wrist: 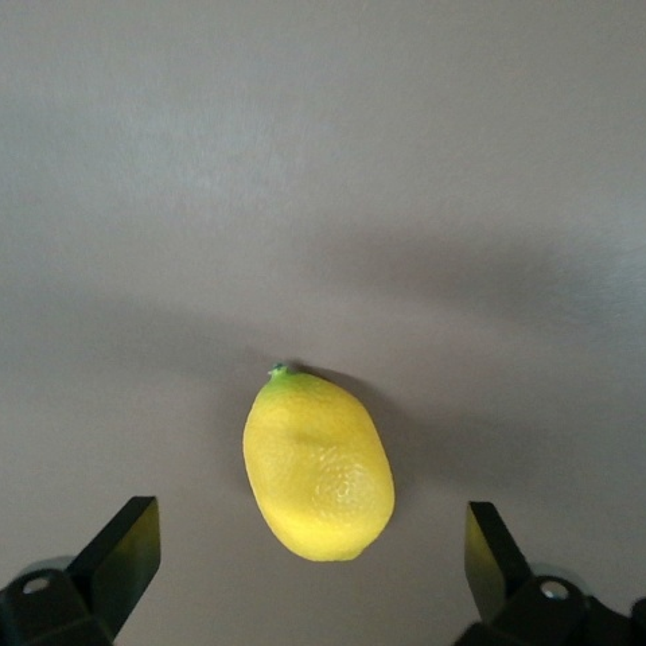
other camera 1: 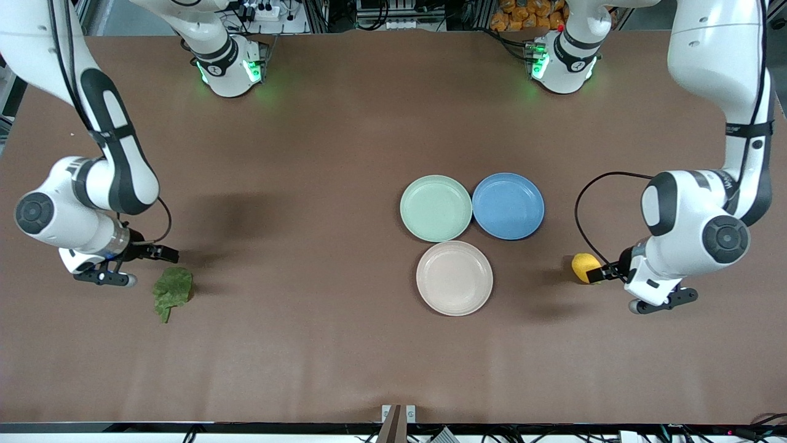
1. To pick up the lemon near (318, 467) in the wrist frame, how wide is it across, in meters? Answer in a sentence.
It measures about 0.060 m.
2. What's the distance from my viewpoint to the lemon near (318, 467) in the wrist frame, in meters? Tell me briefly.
Close to 0.212 m.
